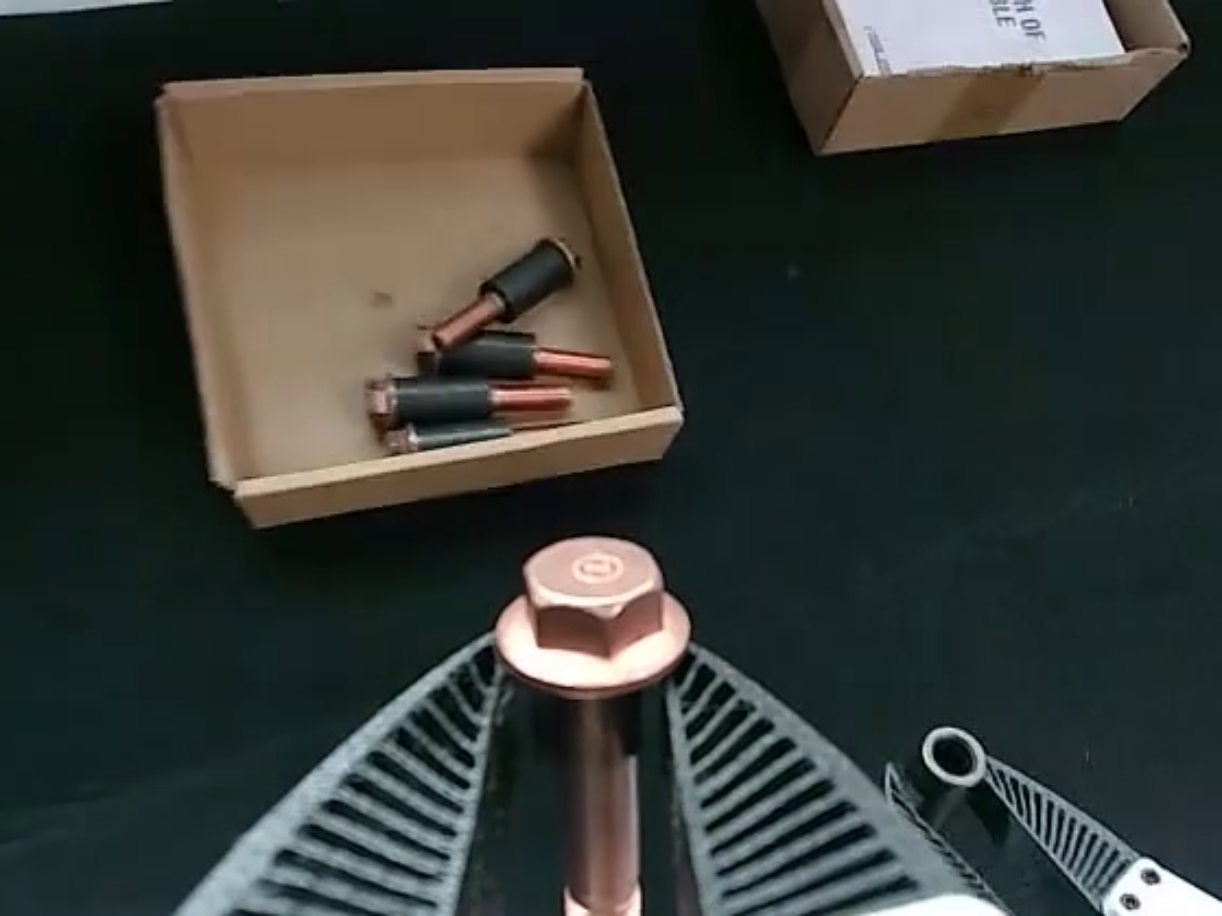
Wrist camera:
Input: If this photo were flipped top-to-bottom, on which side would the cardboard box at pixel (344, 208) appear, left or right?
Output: Left
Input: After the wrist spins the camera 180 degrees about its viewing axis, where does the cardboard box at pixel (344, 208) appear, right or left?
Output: Right
